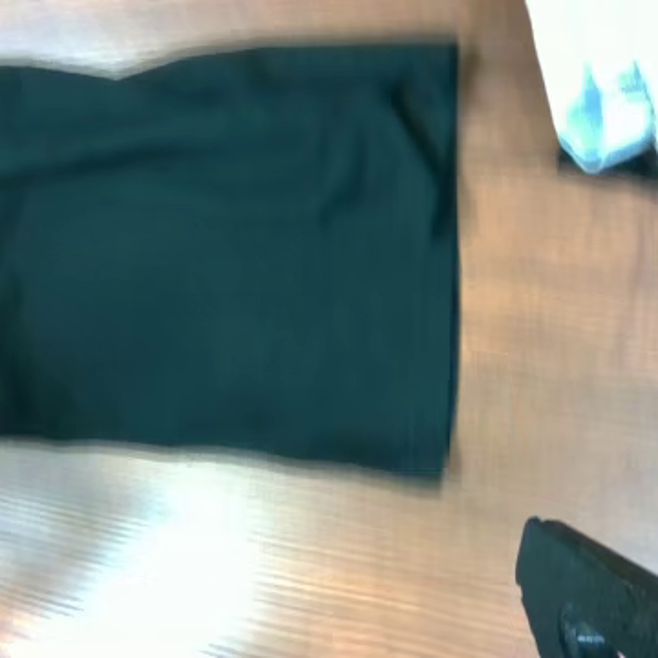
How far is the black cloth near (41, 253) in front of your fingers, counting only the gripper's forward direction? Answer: 30.9 centimetres
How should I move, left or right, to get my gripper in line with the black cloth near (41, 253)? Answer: Left
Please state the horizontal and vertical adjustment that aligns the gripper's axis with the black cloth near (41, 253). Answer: Left: 15.5 centimetres, then down: 4.8 centimetres
